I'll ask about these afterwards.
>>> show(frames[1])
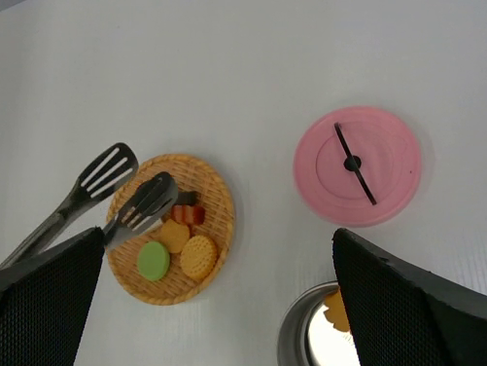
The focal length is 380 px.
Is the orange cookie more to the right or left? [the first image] Right
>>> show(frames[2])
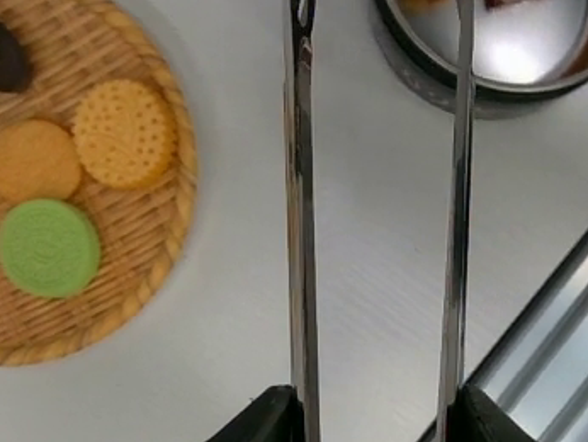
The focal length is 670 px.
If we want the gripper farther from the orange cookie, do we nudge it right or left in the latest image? Right
